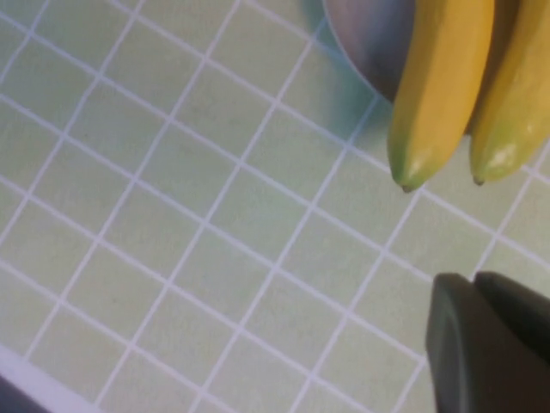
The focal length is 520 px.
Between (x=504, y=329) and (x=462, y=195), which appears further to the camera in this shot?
(x=462, y=195)

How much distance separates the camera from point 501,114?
0.238 meters

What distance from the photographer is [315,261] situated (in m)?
0.293

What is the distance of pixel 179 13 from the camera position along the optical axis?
0.301 metres

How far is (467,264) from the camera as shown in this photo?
28.8 cm

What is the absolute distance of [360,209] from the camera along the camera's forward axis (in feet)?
0.957

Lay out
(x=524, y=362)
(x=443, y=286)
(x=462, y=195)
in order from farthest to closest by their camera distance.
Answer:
(x=462, y=195)
(x=443, y=286)
(x=524, y=362)

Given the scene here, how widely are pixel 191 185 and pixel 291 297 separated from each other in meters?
0.085

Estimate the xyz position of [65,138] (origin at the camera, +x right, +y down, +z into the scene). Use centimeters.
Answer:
(-11.9, -4.6, 30.0)

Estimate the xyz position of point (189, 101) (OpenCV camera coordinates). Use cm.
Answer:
(-4.8, -6.6, 29.8)

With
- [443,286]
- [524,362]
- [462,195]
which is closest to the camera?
[524,362]

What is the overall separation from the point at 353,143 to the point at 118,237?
0.470 ft

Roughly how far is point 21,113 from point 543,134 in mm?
276

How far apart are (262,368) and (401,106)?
0.160 m

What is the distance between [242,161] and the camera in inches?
11.63

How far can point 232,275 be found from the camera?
294 mm

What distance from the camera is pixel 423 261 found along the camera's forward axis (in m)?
0.290

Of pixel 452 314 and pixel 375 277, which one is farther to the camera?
pixel 375 277

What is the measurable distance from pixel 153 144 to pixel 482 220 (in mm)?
189

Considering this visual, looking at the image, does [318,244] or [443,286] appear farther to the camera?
[318,244]

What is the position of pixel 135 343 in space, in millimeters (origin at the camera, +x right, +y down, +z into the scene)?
(-78, 71, 297)

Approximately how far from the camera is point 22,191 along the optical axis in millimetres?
301

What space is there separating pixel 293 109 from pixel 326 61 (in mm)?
33
